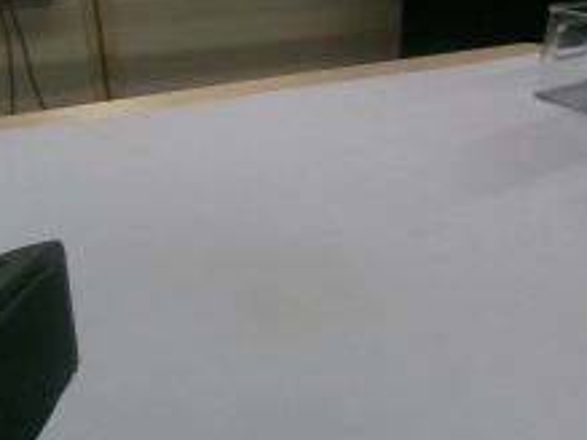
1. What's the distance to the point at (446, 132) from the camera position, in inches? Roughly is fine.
Somewhere near 16 inches.
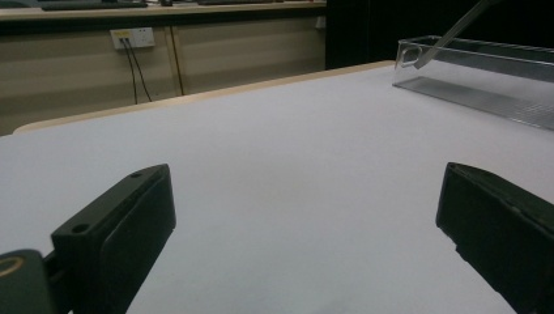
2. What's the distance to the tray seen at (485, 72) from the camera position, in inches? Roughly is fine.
Somewhere near 14 inches.
